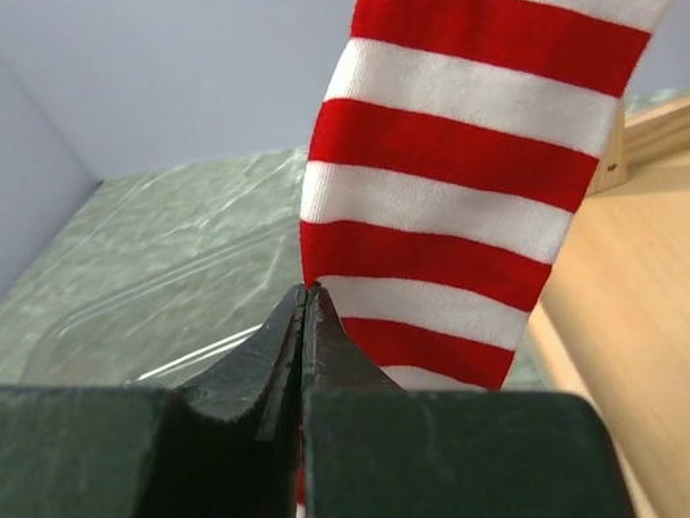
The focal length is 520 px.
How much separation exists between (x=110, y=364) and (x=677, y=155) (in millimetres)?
603

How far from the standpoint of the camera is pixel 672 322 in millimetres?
372

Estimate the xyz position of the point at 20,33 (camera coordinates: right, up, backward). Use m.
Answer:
(-0.504, 0.349, -0.767)

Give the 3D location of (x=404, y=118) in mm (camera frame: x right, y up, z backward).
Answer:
(15, 35, -130)

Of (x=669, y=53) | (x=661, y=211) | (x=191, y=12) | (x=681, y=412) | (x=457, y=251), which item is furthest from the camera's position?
(x=191, y=12)

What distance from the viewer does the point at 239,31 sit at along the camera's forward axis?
0.658m

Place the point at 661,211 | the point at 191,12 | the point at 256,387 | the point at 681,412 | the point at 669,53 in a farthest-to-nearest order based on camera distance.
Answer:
1. the point at 191,12
2. the point at 669,53
3. the point at 661,211
4. the point at 681,412
5. the point at 256,387

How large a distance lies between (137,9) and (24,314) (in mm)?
447

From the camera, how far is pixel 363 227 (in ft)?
0.456

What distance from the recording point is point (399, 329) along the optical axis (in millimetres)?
152

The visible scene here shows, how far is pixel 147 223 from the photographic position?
76.0 cm

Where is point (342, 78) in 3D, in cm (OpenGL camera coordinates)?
(-0.1, 4.5, -12.9)

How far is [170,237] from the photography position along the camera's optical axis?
0.709 meters

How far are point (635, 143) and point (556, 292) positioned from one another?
0.162 meters

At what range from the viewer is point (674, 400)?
1.104ft

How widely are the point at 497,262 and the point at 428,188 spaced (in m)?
0.030

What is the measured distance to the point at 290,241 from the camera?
60.3cm

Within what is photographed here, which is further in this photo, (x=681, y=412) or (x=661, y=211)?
(x=661, y=211)

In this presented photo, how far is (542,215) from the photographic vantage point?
141mm

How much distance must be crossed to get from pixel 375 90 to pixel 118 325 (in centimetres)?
57.0

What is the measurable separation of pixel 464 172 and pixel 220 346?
17.02 inches

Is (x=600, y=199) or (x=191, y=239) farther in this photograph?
(x=191, y=239)

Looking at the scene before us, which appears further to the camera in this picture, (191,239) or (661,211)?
(191,239)
